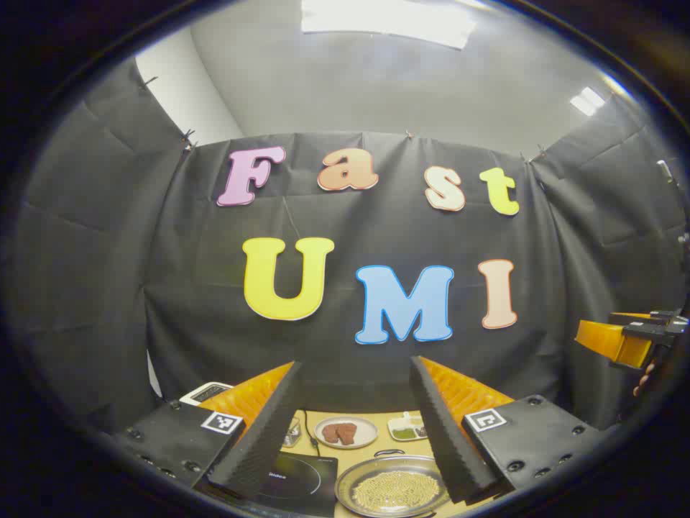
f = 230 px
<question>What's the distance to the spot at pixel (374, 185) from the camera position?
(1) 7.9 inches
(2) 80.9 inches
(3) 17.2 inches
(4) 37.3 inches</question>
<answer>4</answer>
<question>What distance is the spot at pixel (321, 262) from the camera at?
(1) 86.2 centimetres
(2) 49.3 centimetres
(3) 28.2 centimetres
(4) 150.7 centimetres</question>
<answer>1</answer>
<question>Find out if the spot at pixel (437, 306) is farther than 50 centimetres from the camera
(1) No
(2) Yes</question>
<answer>2</answer>
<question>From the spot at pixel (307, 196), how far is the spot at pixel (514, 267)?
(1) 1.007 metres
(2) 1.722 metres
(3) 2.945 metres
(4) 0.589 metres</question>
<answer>1</answer>
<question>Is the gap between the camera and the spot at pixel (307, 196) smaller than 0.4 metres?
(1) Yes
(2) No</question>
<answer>2</answer>
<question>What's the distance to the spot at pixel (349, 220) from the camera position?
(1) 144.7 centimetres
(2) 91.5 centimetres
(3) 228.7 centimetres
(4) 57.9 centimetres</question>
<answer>2</answer>
